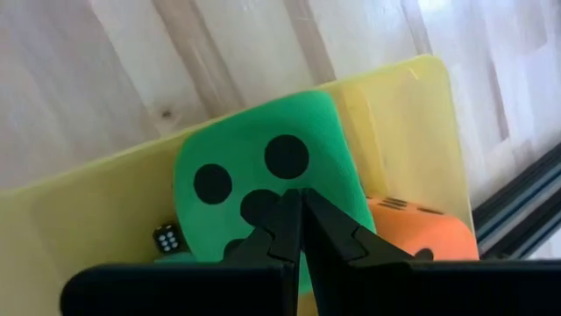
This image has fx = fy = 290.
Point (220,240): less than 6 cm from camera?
No.
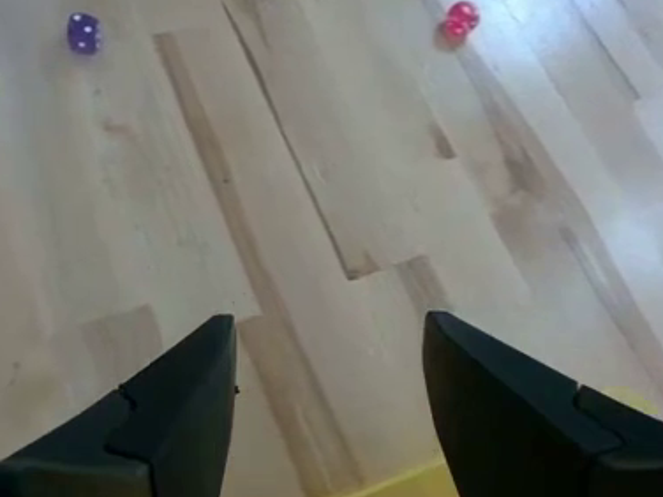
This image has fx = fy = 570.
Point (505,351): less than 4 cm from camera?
No.
